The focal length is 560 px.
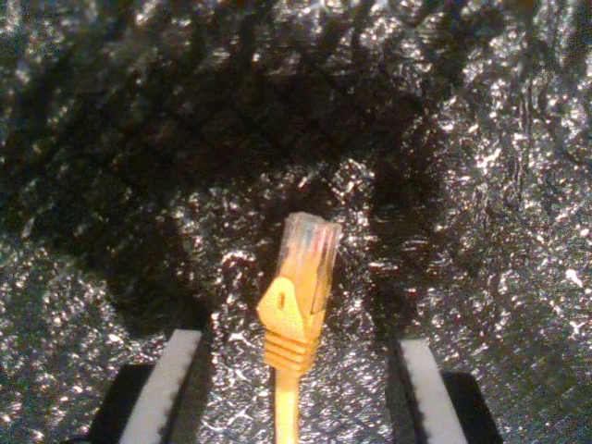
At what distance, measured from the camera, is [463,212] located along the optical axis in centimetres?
14.4

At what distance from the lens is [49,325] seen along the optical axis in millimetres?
138

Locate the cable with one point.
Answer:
(298, 305)

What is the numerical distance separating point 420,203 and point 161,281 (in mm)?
67

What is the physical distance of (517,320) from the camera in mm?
164

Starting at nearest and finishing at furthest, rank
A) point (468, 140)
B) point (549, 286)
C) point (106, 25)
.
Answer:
point (106, 25), point (468, 140), point (549, 286)

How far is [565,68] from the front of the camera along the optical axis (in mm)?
131

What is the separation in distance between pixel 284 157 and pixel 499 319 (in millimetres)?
81

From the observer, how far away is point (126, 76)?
0.380 feet

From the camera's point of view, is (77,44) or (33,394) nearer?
(77,44)

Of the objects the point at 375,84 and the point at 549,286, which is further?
the point at 549,286

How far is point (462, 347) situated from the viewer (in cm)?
16.5

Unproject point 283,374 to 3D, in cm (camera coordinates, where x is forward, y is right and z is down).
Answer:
(14.1, -0.5, 3.9)

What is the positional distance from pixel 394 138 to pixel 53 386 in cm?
10.7

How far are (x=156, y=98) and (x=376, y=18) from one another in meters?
0.049

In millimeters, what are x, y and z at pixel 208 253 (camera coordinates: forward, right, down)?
(138, -23, 8)

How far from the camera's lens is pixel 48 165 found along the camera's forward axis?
0.397ft

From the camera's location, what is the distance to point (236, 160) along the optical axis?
0.421 ft
